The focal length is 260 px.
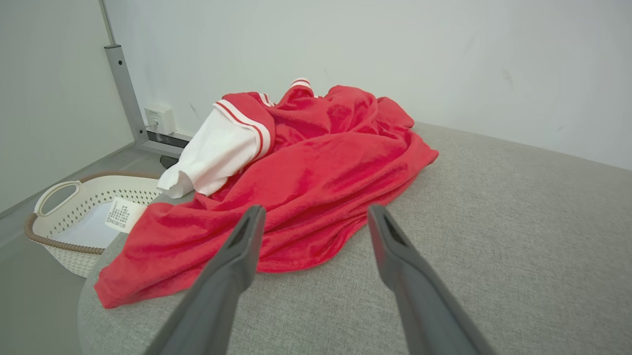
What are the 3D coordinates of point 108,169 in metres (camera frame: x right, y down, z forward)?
(-0.673, -0.026, 0.794)

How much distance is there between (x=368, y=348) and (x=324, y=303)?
0.04 meters

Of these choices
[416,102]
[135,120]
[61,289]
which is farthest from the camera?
[135,120]

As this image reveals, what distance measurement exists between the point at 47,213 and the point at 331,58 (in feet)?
2.58

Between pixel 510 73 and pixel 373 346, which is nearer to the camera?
pixel 373 346

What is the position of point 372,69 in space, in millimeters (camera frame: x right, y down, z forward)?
(139, -265, 631)

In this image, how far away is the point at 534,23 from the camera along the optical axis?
0.50 m

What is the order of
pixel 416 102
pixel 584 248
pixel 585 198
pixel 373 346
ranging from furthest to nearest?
pixel 416 102 → pixel 585 198 → pixel 584 248 → pixel 373 346

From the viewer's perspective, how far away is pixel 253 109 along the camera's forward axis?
0.27 m

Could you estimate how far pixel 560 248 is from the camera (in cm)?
19.7

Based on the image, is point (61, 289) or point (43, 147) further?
point (43, 147)

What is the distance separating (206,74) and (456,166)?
749mm

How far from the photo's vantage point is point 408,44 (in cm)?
57.9

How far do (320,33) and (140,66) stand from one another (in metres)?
0.62

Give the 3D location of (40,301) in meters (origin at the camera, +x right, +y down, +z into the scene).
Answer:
(-0.517, 0.235, 0.439)

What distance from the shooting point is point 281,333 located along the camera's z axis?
0.15m

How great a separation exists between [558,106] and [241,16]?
0.79 metres

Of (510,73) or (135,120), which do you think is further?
(135,120)

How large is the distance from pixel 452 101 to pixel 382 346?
0.62 meters

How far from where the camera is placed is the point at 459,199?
0.24m

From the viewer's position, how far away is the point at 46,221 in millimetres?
559

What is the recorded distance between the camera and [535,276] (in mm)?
179

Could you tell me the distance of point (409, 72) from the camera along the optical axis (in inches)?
24.10
